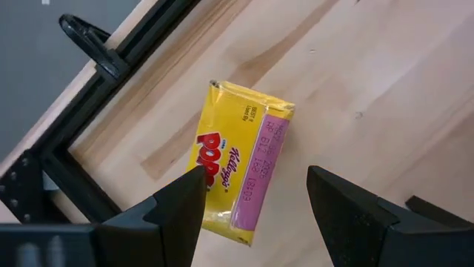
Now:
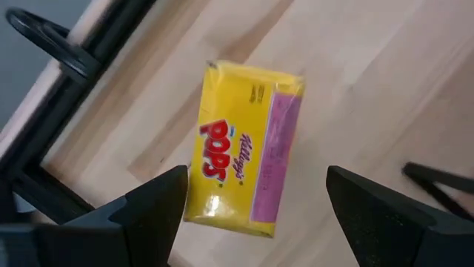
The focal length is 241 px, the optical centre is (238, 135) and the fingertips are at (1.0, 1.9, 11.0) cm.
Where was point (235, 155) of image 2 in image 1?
[223, 165]
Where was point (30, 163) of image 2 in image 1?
[59, 147]
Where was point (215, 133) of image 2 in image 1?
[209, 144]
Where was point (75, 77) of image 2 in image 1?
[107, 77]
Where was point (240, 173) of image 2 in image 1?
[226, 181]
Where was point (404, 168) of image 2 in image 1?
[407, 202]
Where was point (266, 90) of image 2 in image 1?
[258, 111]
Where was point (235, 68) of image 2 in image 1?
[234, 89]
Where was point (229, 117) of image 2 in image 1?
[222, 131]
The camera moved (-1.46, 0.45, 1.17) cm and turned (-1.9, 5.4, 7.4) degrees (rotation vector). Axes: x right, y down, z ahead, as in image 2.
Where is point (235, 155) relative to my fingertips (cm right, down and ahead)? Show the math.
Same point in image 1: (223, 165)
Lens distortion: small
Without the rotation = (223, 165) rotated by (1.9, -5.4, -7.4) degrees = (204, 160)
Shift in x = 204 − 235 = -31 px
Pixels from centre = 204 − 238 = -34 px
Depth = (focal length × move right − pixels from centre × move ahead) ÷ shift = (241 × (-1.46) − (-34) × 1.17) ÷ (-31) = (-351.86 − (-39.78)) ÷ (-31) = -312.08 ÷ (-31) = 10.1 cm
Right of the camera = (x − centre x) × depth ÷ focal length = (235 − 238) × 10.1 ÷ 241 = -0.1 cm
Down from the camera = (y − centre y) × depth ÷ focal length = (155 − 135) × 10.1 ÷ 241 = 0.8 cm
Offset = (right, down, depth) − fingertips = (-0.1, 0.8, 10.1) − (1.0, 1.9, 11.0) = (-1.1, -1.1, -0.9) cm
Would the fingertips close on that exact spot? maybe
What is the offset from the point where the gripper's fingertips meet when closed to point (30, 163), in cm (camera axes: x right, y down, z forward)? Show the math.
Same point in image 1: (59, 147)
Lens distortion: small
Without the rotation = (59, 147) rotated by (1.9, -5.4, -7.4) degrees = (24, 166)
Shift in x = 24 − 30 = -6 px, too small to triangulate
Depth by eye ≈ 22.2 cm
Right of the camera ≈ -19.5 cm
Down from the camera ≈ 2.6 cm
Offset = (right, down, depth) − fingertips = (-19.5, 2.6, 22.2) − (1.0, 1.9, 11.0) = (-20.5, 0.7, 11.2) cm
Would the fingertips close on that exact spot? no
